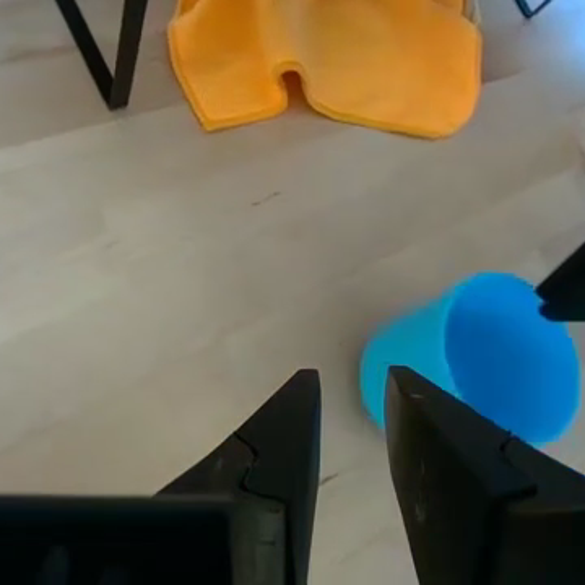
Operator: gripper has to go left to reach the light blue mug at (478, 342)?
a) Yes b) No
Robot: b)
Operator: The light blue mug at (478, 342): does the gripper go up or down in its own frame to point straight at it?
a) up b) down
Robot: b)
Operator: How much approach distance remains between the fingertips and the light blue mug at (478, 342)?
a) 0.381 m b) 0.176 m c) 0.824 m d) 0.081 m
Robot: b)
